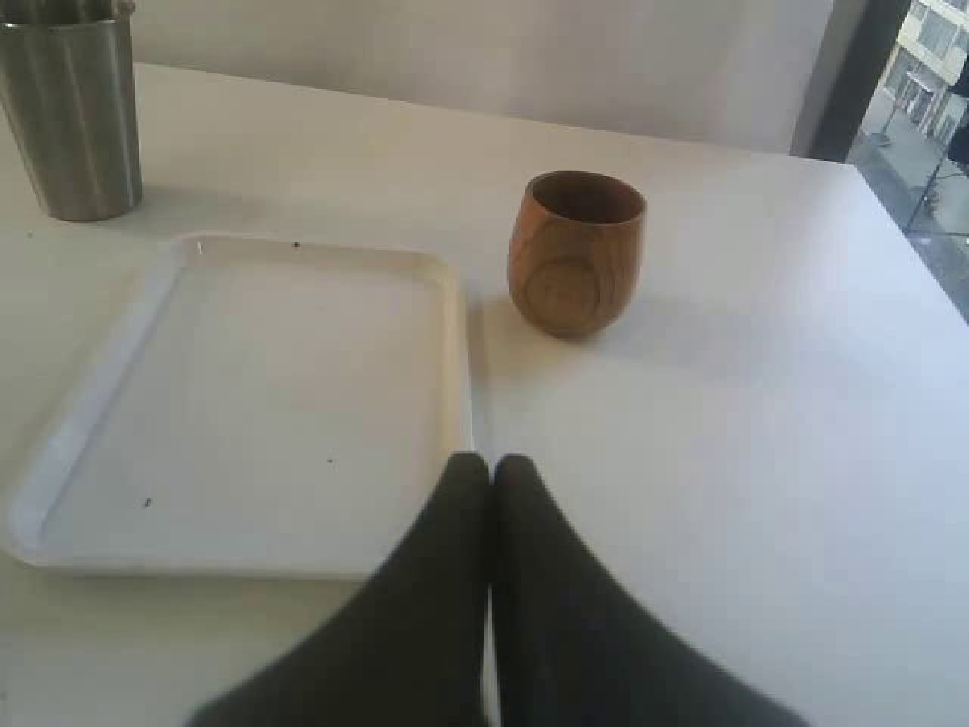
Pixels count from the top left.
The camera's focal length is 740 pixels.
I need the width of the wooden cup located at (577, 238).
It measures about 7.2 cm.
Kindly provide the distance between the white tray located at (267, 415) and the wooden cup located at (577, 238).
Roughly 18.0 cm in a straight line.
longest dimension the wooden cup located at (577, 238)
That's around 10.2 cm.
